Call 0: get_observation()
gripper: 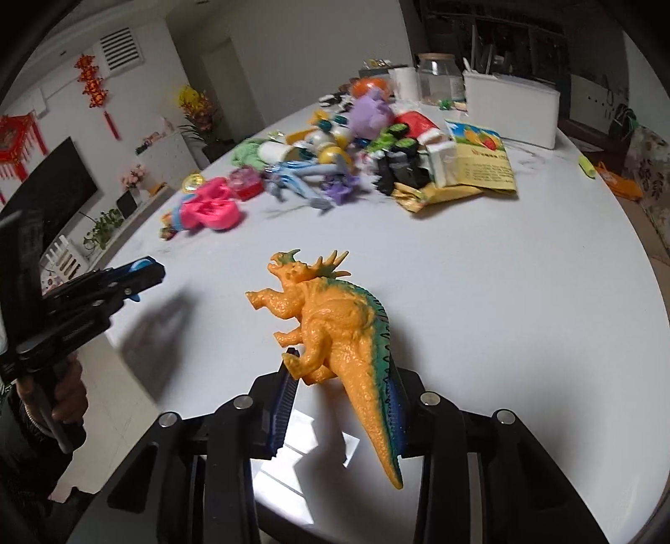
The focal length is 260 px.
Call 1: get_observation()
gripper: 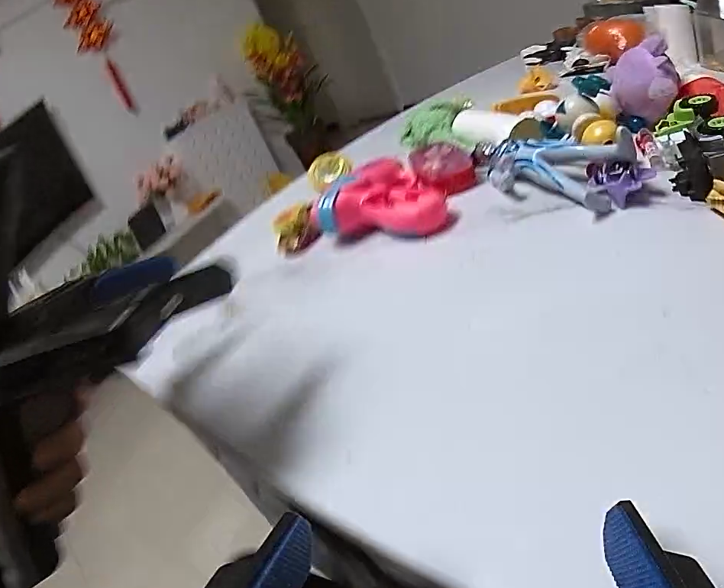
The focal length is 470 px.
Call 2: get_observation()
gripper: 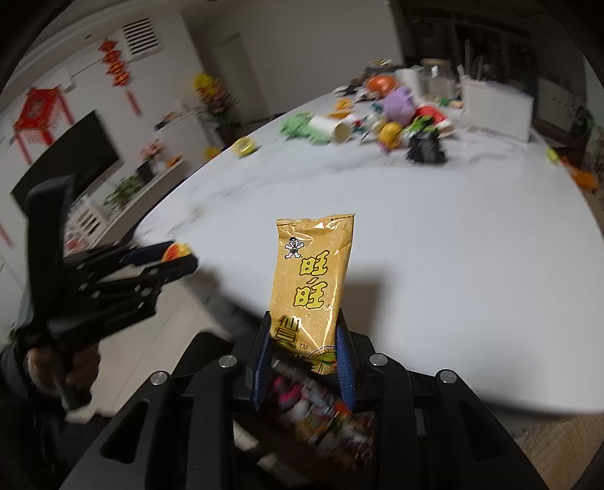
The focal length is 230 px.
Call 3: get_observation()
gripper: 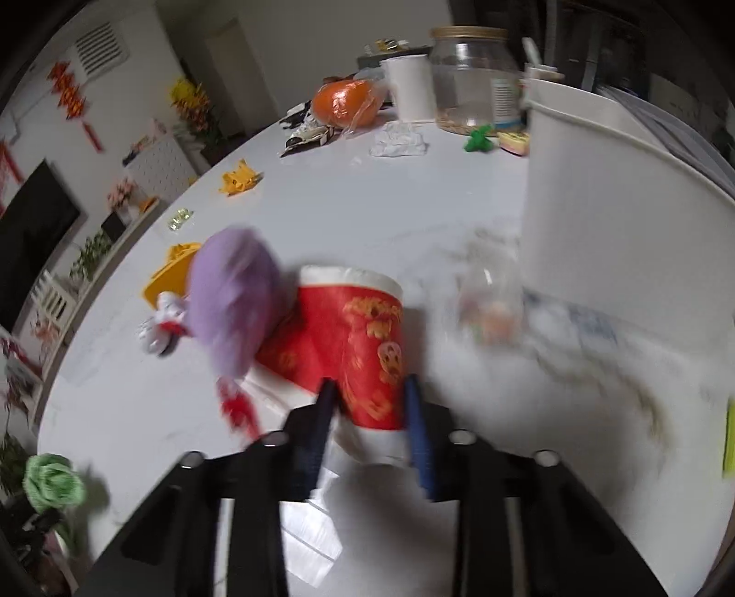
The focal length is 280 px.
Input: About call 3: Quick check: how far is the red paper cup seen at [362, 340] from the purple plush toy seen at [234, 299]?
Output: 2.2 inches
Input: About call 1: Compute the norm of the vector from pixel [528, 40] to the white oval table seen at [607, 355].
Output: 139.1 inches
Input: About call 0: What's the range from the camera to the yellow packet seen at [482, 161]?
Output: 7.2 inches
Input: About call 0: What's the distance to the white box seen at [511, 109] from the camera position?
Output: 9.7 inches
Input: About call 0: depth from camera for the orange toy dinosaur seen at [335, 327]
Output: 3.7 inches
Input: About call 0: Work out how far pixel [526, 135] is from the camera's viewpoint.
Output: 10.4 inches
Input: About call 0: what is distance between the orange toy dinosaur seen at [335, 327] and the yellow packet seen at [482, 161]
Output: 8.0 inches
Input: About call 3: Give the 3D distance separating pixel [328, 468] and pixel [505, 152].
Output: 12.5 inches
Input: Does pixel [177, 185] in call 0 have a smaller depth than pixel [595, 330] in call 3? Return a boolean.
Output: false
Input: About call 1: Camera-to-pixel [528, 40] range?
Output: 115.9 inches
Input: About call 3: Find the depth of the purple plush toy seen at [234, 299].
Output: 4.3 inches
